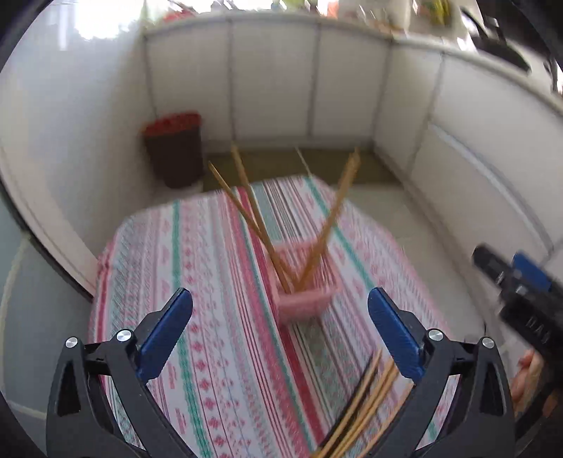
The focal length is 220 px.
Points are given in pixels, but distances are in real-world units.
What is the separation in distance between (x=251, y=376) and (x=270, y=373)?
0.026 meters

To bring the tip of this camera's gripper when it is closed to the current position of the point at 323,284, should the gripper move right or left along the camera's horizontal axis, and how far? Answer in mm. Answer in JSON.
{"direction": "right", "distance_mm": 54}

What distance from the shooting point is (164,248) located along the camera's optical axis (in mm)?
375

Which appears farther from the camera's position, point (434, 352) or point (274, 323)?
point (274, 323)

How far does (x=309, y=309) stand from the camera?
24.9 cm

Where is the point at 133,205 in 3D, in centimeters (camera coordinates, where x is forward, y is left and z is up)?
(69.4, 57.4, 9.6)

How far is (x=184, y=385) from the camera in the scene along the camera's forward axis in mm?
220

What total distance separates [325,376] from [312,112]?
3.707 ft

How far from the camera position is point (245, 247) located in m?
0.387

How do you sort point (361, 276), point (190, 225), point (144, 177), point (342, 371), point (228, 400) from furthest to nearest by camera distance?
point (144, 177) > point (190, 225) > point (361, 276) > point (342, 371) > point (228, 400)

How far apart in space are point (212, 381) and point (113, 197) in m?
0.645

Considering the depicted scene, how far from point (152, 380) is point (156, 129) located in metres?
0.968

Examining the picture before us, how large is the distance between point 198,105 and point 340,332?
3.540ft

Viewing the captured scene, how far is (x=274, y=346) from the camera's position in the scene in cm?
27.4

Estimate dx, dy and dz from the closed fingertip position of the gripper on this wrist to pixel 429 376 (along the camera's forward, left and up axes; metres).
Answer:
(-0.088, -0.045, -0.009)

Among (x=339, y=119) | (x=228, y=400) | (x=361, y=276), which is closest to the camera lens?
(x=228, y=400)

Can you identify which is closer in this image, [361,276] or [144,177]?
[361,276]

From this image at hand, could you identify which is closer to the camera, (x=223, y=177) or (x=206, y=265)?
(x=206, y=265)

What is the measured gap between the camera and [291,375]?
0.245m

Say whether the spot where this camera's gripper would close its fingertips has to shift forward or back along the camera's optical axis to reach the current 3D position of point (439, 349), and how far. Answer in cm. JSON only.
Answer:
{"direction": "back", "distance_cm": 7.8}

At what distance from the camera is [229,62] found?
74.7cm

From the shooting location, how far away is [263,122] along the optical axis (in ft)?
3.365

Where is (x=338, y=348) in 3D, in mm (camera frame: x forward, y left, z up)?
(271, -81, -170)

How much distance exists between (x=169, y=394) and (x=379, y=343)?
0.316 m

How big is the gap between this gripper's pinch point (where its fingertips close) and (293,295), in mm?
146

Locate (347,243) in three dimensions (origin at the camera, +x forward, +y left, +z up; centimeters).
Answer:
(40.6, -12.6, -2.5)

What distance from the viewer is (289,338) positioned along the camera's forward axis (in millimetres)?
283
